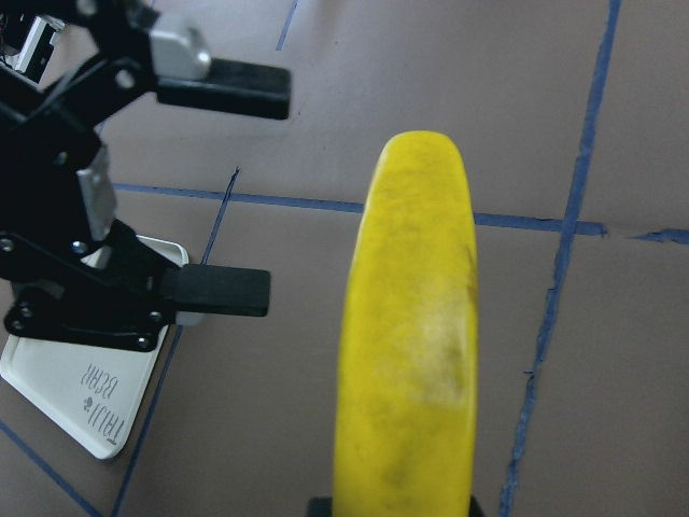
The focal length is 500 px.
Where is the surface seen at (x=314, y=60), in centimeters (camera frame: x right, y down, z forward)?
(-3.7, -23.4, 59.4)

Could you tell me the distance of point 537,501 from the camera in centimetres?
32.4

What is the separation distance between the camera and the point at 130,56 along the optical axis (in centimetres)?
17.6

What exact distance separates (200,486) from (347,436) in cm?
44.7

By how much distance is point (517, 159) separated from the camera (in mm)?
407

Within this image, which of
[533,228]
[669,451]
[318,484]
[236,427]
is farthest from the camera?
[236,427]

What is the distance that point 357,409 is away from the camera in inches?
4.30

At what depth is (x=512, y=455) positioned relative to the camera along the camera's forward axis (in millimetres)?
341

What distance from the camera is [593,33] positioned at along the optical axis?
1.324ft

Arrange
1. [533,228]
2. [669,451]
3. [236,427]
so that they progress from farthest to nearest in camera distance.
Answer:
[236,427] > [533,228] > [669,451]

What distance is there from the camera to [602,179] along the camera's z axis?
0.36 m

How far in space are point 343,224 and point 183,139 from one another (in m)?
0.34

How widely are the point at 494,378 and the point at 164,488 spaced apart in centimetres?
36.8

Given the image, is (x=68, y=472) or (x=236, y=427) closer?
(x=236, y=427)

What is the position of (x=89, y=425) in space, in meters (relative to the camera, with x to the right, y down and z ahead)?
(-0.320, 0.212, 0.622)

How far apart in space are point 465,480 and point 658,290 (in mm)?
280

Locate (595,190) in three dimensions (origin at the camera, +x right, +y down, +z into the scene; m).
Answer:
(0.183, -0.049, 0.364)

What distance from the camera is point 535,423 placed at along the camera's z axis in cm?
33.9

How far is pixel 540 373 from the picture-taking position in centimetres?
34.7

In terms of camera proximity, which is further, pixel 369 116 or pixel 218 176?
pixel 218 176

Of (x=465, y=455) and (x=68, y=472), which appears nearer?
(x=465, y=455)

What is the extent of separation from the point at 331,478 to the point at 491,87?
1.198 feet

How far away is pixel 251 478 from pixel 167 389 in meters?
0.16
